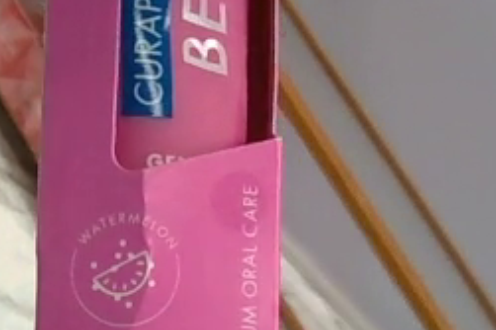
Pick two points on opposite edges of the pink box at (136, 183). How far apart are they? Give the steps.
True span: about 3.5 cm
Edges: (40, 183), (279, 183)
Apparent span = 279 - 40 = 239 px
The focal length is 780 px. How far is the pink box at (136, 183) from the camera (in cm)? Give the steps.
Depth = focal length * true span / apparent span = 780 * 3.5 / 239 = 11.4 cm
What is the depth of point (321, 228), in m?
0.728
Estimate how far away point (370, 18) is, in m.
0.616
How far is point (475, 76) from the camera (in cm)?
62.9
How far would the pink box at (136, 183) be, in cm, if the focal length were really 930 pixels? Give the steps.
Depth = focal length * true span / apparent span = 930 * 3.5 / 239 = 13.6 cm
